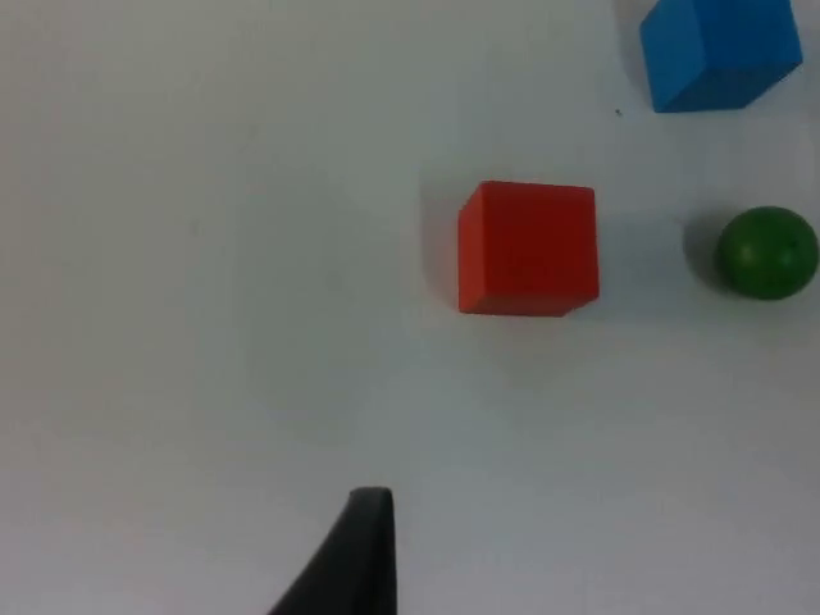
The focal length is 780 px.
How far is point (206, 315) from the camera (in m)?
0.346
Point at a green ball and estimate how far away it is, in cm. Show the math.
Position in the image: (766, 250)
Edges: (760, 299), (775, 208)
Size in the image = √((775 - 760)² + (299 - 208)²) = 92 px
True size ≈ 4.2 cm
Distance = focal length · true size / size in the image = 780 · 4.2 / 92 = 35.6 cm
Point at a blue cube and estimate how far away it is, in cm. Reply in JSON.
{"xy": [715, 54], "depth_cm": 36.1}
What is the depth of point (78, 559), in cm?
31.6
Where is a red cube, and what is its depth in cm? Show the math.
Position in the image: (528, 242)
Edges: (459, 249), (596, 249)
Size in the image = 596 - 459 = 137 px
True size ≈ 6.1 cm
Distance = focal length · true size / size in the image = 780 · 6.1 / 137 = 34.7 cm
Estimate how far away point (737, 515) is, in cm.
36.5
